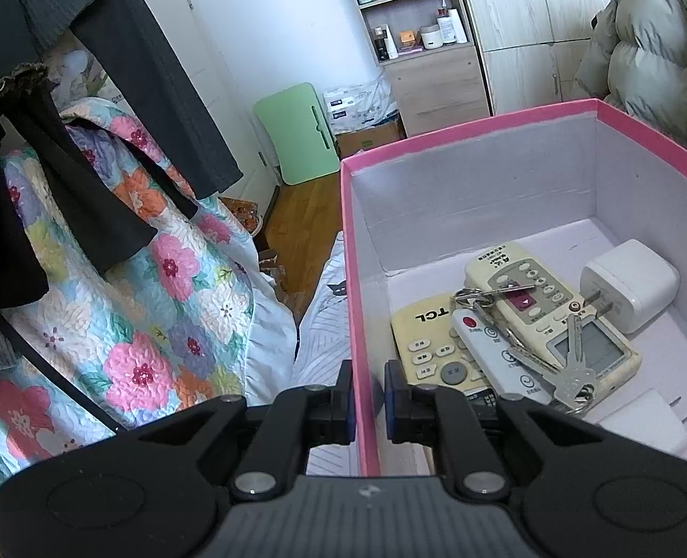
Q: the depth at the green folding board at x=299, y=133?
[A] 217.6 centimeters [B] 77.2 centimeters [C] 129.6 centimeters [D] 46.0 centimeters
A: A
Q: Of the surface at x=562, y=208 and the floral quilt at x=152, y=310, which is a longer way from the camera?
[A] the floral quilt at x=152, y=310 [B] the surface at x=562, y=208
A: A
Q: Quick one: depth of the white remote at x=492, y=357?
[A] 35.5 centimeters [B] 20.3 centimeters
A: B
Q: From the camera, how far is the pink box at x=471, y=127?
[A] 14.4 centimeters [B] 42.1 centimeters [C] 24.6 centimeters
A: C
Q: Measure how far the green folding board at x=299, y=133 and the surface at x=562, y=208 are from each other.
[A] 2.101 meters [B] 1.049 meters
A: A
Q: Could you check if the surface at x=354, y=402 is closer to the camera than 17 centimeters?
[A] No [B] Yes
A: B
